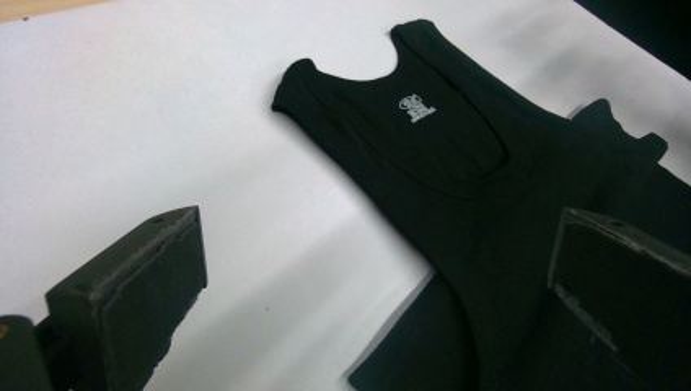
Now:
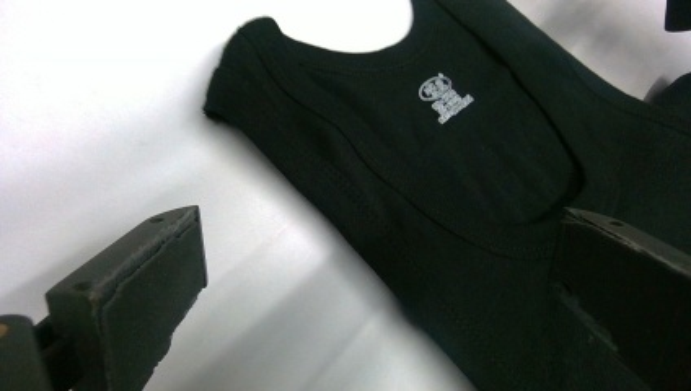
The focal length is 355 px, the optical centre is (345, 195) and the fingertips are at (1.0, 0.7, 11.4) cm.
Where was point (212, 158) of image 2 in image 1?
[276, 133]
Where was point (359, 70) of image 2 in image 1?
[362, 91]
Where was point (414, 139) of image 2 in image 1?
[395, 130]
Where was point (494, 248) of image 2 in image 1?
[444, 192]
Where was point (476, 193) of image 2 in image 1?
[435, 162]
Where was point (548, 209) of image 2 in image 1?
[483, 174]
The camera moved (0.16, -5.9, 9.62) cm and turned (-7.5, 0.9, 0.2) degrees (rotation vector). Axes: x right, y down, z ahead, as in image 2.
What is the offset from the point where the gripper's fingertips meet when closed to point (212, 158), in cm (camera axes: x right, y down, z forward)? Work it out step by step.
In image 1: (276, 133)
Lens distortion: small
Without the rotation = (276, 133) rotated by (7.5, -0.9, -0.2) degrees = (268, 84)
Parallax in y = 84 − 158 = -74 px
Pixels from centre = 84 − 195 = -111 px
Depth = (focal length × move down − pixels from centre × move ahead) ÷ parallax = (355 × (-5.9) − (-111) × 9.62) ÷ (-74) = (-2094.5 − (-1067.82)) ÷ (-74) = -1026.68 ÷ (-74) = 13.9 cm
Right of the camera = (x − centre x) × depth ÷ focal length = (212 − 345) × 13.9 ÷ 355 = -5.2 cm
Down from the camera = (y − centre y) × depth ÷ focal length = (158 − 195) × 13.9 ÷ 355 = -1.4 cm
Offset = (right, down, depth) − fingertips = (-5.2, -1.4, 13.9) − (1.0, 0.7, 11.4) = (-6.2, -2.1, 2.5) cm
Between the fingers? no
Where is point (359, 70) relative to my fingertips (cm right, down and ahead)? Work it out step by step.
In image 1: (362, 91)
Lens distortion: small
Without the rotation = (362, 91) rotated by (7.5, -0.9, -0.2) degrees = (357, 38)
Parallax in y = 38 − 70 = -32 px
Pixels from centre = 38 − 195 = -157 px
Depth = (focal length × move down − pixels from centre × move ahead) ÷ parallax = (355 × (-5.9) − (-157) × 9.62) ÷ (-32) = (-2094.5 − (-1510.34)) ÷ (-32) = -584.16 ÷ (-32) = 18.3 cm
Right of the camera = (x − centre x) × depth ÷ focal length = (359 − 345) × 18.3 ÷ 355 = 0.7 cm
Down from the camera = (y − centre y) × depth ÷ focal length = (70 − 195) × 18.3 ÷ 355 = -6.4 cm
Offset = (right, down, depth) − fingertips = (0.7, -6.4, 18.3) − (1.0, 0.7, 11.4) = (-0.3, -7.1, 6.9) cm
Between the fingers? no
